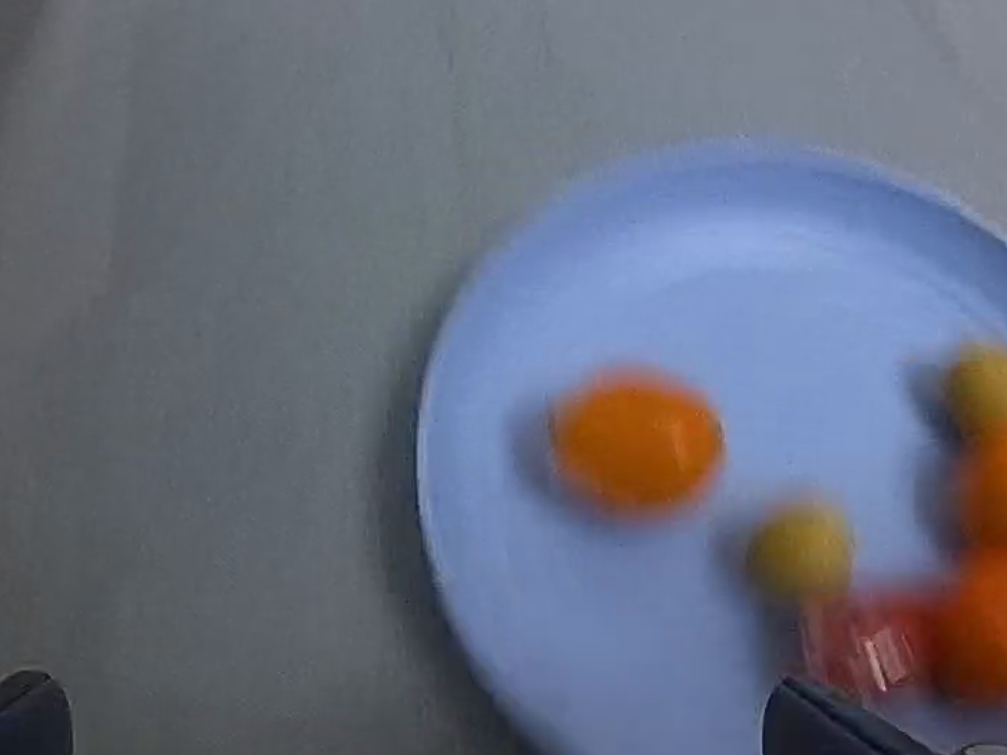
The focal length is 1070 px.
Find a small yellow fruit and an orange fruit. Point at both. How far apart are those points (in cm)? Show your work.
Small yellow fruit: at (801, 553), depth ≈ 24.1 cm
Orange fruit: at (635, 443), depth ≈ 24.6 cm
Offset across the image ≈ 4.8 cm
Depth offset = 24.6 - 24.1 = 0.5 cm
Distance = sqrt(offset across the image^2 + depth offset^2) = sqrt(4.8^2 + 0.5^2) = 4.8 cm
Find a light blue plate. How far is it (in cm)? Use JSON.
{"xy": [810, 288], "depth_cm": 28.9}
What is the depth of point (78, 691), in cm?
24.5
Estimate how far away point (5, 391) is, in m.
0.29
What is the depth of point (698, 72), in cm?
35.1
